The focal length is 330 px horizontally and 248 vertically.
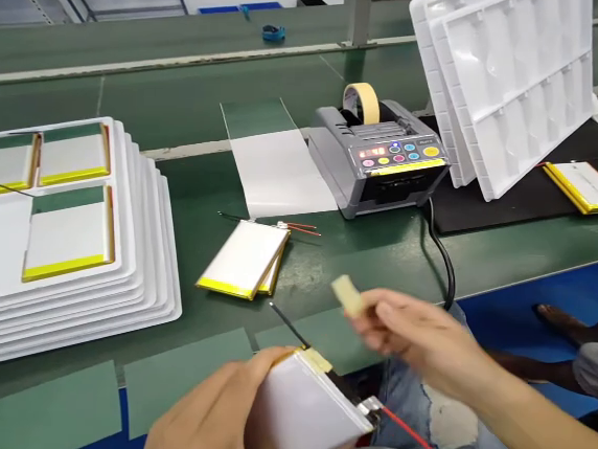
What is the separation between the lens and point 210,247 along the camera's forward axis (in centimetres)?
43.3

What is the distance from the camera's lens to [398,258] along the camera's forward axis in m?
0.411

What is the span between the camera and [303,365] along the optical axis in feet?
0.605

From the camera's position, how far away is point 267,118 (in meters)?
0.626

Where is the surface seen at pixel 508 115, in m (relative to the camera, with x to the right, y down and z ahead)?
(0.287, -0.197, 0.424)

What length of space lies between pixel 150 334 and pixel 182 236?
15.6 cm

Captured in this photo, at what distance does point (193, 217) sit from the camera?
1.531ft

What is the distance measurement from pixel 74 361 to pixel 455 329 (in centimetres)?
37.6

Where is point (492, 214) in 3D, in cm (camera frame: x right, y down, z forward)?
(27.4, -1.8, 44.4)

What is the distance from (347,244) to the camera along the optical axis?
42.9 centimetres

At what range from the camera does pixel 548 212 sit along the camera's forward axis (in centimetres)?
44.3

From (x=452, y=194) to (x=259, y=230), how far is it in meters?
0.284

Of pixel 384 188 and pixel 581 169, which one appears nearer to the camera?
pixel 384 188

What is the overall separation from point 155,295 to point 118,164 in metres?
0.194

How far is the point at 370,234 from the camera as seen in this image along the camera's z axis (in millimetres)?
438

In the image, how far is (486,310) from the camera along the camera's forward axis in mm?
1089

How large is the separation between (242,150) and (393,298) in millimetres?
427

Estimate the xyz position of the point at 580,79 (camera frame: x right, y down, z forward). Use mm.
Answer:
(486, -332, 525)

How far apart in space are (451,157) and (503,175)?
9.2 cm
